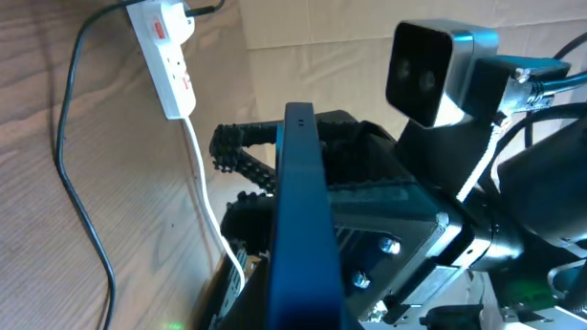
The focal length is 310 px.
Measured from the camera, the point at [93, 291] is 0.304 meters away.
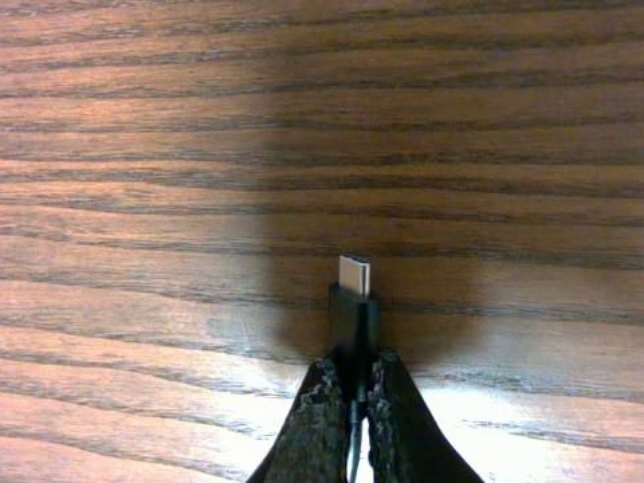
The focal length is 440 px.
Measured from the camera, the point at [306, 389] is 0.080 meters away.
